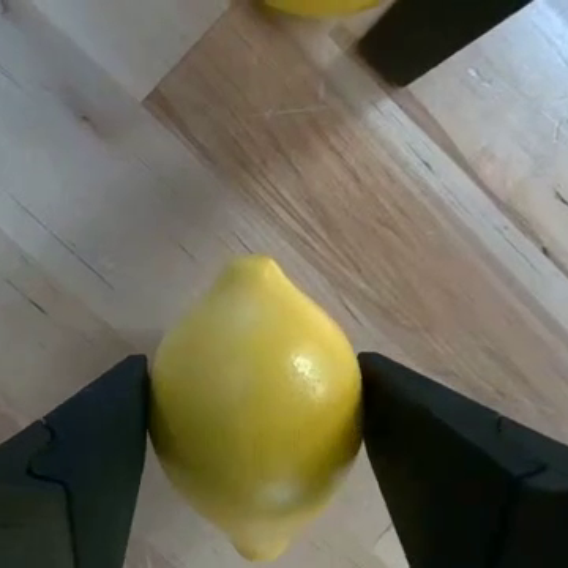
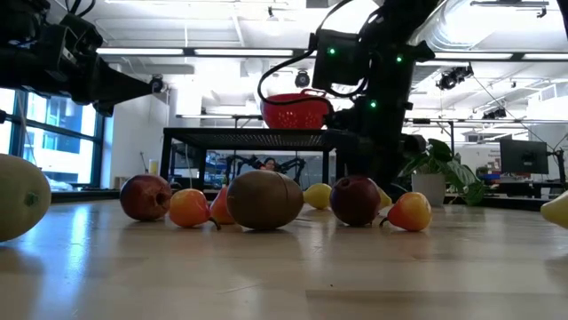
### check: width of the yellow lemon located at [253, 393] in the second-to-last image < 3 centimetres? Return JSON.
{"answer": false}

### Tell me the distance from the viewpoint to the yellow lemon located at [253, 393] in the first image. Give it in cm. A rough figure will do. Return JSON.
{"answer_cm": 9}

